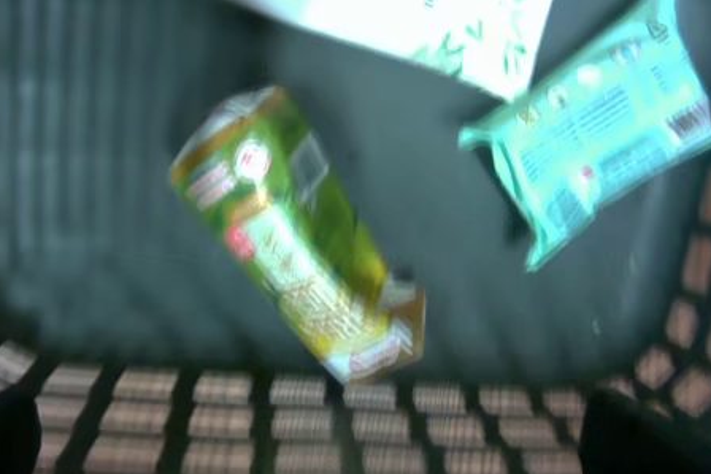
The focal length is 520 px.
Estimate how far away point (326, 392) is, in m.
0.26
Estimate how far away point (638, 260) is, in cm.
28.4
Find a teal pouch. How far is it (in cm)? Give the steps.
Pixel: (610, 122)
Edge pixels: (562, 66), (642, 181)
Apparent span = sqrt((642 - 562)**2 + (181 - 66)**2) = 140 px
Real span ~ 7.0 cm
Distance = focal length * real span / apparent span = 520 * 7.0 / 140 = 26.0 cm
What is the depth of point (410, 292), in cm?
26.8
